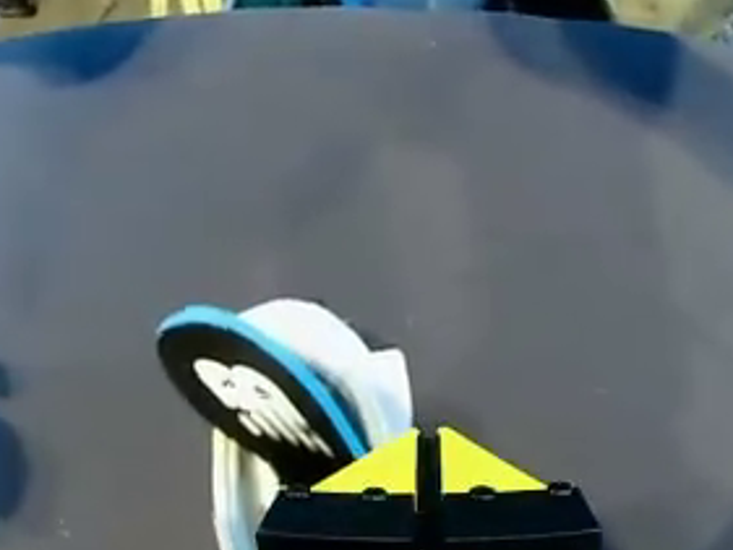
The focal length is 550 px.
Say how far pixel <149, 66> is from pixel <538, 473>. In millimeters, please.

399mm

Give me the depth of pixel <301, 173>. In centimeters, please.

35.1cm

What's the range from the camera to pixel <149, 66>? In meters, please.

0.395m

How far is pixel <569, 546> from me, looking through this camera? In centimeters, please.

7.4cm

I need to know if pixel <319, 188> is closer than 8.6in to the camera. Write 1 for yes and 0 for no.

0

